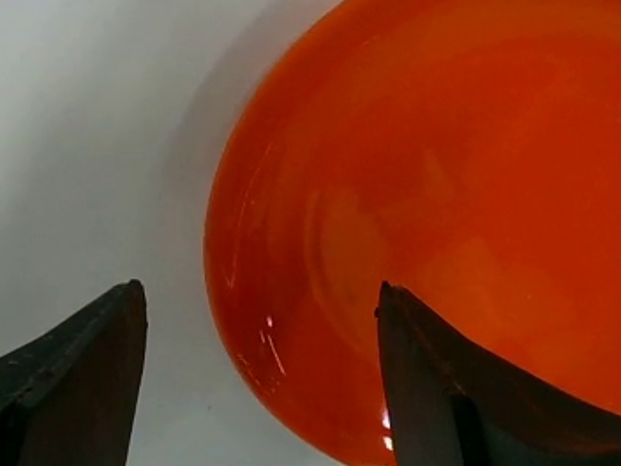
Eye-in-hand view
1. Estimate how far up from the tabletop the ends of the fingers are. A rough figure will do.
The drop is 3 cm.
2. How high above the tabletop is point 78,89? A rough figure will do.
It's 0 cm up.
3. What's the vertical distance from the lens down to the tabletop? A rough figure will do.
It's 15 cm up.
